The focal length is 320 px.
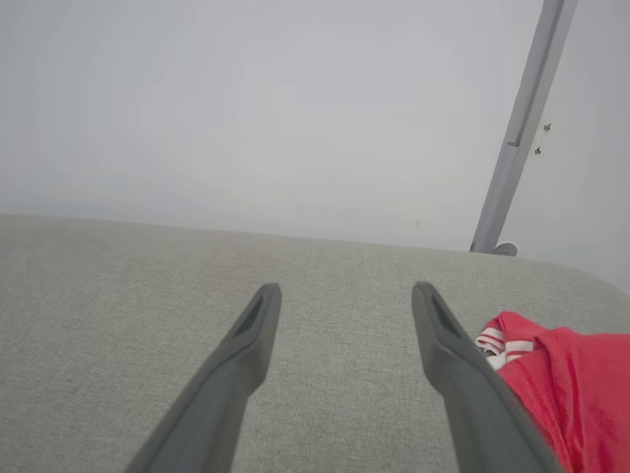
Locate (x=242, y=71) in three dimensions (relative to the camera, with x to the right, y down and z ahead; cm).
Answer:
(-10.8, -24.8, 48.9)

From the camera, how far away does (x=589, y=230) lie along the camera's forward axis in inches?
22.14

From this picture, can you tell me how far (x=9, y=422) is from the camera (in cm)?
22.3

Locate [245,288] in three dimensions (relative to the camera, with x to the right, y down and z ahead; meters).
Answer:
(-0.069, 0.052, 0.329)

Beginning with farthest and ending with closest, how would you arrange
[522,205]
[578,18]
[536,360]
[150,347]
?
1. [522,205]
2. [578,18]
3. [150,347]
4. [536,360]

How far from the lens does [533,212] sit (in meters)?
0.562

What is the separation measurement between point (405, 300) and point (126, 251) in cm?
32.7

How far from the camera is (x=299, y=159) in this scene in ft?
1.804

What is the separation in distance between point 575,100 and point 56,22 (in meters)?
0.794

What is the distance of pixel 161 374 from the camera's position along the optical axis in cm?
24.8

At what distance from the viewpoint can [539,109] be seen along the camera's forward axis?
1.518 ft

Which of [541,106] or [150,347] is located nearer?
[150,347]

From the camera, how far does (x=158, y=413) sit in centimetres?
22.4

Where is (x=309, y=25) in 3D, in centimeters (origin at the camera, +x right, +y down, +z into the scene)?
(-0.8, -29.3, 44.2)

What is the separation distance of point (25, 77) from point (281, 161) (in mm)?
438

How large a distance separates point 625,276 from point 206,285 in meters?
0.780

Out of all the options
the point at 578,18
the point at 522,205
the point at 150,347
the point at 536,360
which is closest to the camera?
the point at 536,360

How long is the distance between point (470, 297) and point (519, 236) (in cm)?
36.4

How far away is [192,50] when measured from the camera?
18.91 inches

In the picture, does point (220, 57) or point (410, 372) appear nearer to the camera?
point (410, 372)

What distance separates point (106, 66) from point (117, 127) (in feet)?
0.312

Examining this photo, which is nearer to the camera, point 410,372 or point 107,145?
point 410,372

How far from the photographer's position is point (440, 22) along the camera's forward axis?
0.421 meters
